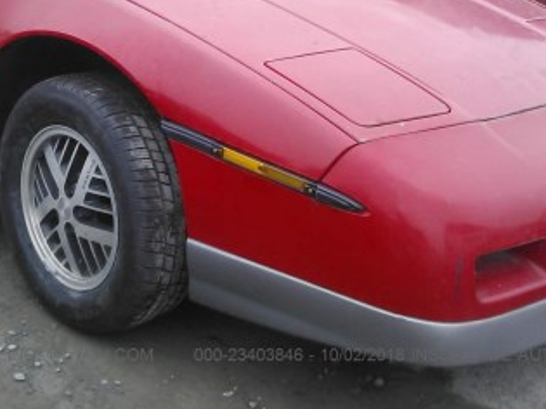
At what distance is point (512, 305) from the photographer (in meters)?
2.12

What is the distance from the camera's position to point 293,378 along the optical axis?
8.38ft

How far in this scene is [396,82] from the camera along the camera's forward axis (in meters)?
2.27

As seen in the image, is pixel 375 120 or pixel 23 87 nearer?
pixel 375 120

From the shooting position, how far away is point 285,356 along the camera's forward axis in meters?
2.62

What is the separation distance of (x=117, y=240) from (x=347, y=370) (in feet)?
2.54

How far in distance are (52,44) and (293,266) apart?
1080 mm

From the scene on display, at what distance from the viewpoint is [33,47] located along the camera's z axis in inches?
104

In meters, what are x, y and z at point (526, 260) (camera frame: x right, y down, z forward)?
(0.60, 0.13, 2.19)

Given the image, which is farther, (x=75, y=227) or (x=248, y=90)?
(x=75, y=227)

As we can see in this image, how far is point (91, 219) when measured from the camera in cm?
256

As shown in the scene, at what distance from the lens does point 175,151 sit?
2.27m

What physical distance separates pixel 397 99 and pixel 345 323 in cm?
57

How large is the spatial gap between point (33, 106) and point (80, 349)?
73 cm

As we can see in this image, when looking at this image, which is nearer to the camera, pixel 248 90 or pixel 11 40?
pixel 248 90

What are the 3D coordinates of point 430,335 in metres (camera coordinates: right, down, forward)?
(0.35, 0.29, 2.04)

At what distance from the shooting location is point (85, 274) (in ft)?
8.58

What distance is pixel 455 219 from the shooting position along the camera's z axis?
6.57 feet

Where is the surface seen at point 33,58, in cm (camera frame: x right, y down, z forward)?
(-76, -46, 268)

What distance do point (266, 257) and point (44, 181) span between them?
88cm

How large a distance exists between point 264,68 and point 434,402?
41.7 inches
